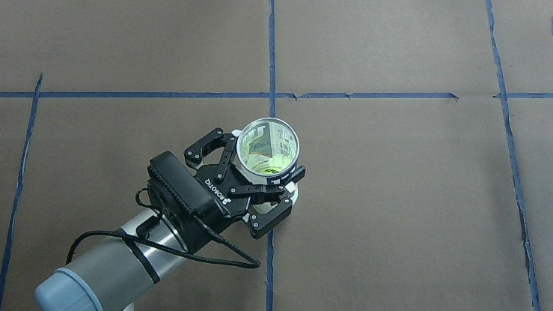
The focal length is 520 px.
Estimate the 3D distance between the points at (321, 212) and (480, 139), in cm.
29.6
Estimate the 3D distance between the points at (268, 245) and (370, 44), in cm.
40.3
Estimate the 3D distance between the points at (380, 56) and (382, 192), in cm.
25.3
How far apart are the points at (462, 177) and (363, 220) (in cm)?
18.0
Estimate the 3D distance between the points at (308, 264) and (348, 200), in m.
0.119
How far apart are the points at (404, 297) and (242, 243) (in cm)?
25.8
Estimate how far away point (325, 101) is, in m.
0.893
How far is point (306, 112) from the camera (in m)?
0.888
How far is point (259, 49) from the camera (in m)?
0.931
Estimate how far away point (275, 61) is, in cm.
92.4
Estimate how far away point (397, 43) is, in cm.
93.9
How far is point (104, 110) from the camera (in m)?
0.886
